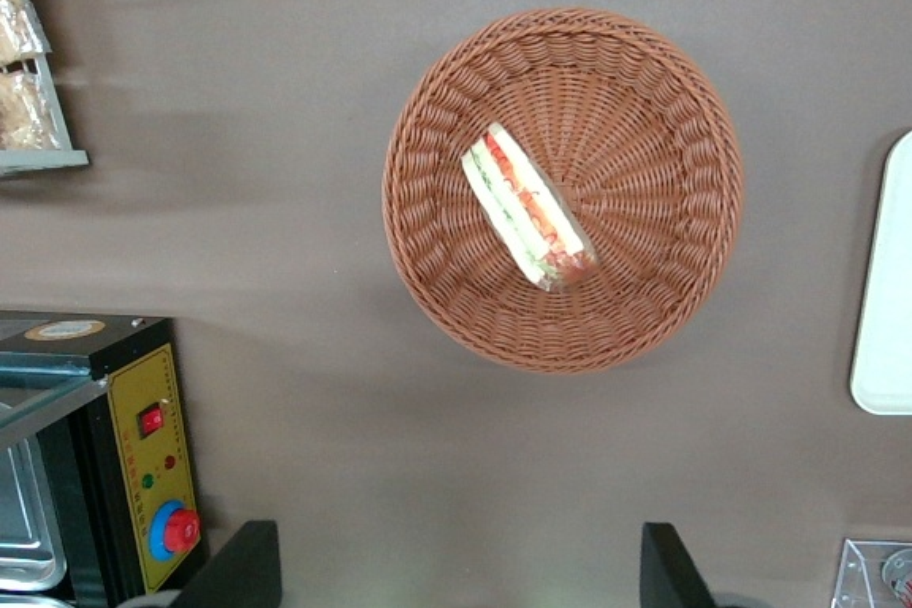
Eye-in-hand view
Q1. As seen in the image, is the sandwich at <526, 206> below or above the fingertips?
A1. Above

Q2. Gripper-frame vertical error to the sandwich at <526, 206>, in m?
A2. Up by 0.097 m

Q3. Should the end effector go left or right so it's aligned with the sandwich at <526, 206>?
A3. Right

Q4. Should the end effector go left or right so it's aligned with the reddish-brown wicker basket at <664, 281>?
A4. Right

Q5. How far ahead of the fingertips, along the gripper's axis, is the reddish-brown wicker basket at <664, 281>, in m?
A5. 0.394 m

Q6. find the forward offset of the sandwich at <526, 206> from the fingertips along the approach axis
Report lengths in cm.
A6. 31.9 cm

